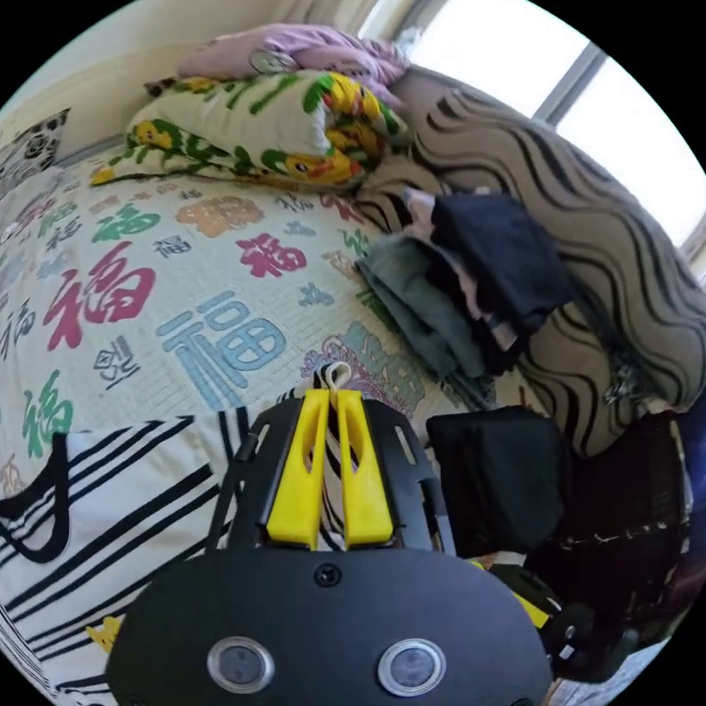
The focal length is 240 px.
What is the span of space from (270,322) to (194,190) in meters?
0.590

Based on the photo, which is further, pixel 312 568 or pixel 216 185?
pixel 216 185

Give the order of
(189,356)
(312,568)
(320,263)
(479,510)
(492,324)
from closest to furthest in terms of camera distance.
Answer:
1. (312,568)
2. (479,510)
3. (189,356)
4. (492,324)
5. (320,263)

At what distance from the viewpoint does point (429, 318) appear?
1.538 feet

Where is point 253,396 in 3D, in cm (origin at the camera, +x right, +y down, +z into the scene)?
(-14.2, 6.0, 32.2)

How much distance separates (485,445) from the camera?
28.5cm

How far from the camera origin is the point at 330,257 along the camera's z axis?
571 millimetres

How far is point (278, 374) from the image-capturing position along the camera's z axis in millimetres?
356

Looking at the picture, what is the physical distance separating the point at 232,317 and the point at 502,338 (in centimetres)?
49.1

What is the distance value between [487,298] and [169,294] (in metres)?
0.555

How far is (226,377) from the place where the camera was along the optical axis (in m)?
0.320

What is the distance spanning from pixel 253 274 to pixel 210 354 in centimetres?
20.1

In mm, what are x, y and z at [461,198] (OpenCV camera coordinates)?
(196, -280, 365)

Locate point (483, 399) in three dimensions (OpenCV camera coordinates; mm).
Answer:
(303, 101, 507)

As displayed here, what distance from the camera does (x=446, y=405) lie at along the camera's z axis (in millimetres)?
464

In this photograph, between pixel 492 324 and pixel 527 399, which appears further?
pixel 527 399

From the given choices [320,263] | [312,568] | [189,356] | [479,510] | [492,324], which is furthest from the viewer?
[320,263]

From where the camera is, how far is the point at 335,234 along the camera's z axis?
0.643 m

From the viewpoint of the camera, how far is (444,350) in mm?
464

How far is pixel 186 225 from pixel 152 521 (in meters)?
0.613

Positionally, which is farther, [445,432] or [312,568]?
[445,432]

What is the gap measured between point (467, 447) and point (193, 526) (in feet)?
1.221

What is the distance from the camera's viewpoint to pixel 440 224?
0.366 metres
